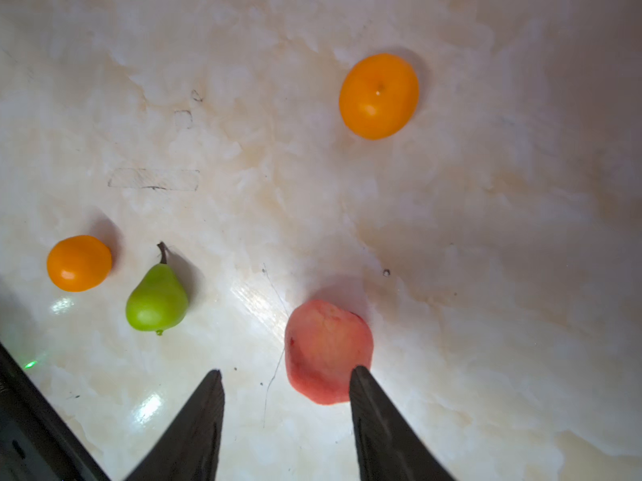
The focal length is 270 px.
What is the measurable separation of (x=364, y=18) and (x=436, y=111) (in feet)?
0.187

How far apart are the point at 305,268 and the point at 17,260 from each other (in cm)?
23.0

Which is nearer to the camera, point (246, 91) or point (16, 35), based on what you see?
point (246, 91)

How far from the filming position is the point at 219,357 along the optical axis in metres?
0.161

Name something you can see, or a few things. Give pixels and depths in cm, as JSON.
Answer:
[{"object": "peach", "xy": [324, 345], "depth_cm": 11.2}]

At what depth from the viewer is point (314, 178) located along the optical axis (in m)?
0.144

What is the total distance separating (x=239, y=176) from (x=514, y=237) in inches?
5.43

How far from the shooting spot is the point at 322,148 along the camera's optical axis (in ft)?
0.466

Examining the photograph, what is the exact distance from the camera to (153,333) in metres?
0.167

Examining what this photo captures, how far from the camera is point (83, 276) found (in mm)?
145

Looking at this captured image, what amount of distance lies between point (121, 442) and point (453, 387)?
8.50 inches

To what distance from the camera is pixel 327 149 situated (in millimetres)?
142

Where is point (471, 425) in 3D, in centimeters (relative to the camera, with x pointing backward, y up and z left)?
(-14.3, -8.2, -7.0)

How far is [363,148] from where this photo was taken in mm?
139

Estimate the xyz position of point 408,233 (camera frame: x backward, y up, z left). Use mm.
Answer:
(-140, 3, -42)

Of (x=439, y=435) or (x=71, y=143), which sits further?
(x=71, y=143)

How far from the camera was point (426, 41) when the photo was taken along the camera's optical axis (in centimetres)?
13.2
